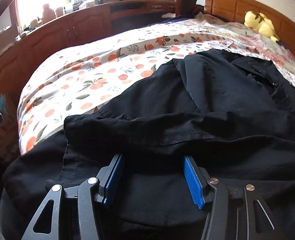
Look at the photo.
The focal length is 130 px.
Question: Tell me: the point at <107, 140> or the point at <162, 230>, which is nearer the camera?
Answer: point at <162, 230>

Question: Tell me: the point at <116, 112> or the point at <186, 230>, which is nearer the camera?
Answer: point at <186, 230>

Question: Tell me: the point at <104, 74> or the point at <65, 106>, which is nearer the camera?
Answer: point at <65, 106>

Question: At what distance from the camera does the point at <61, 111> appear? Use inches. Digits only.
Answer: 8.1

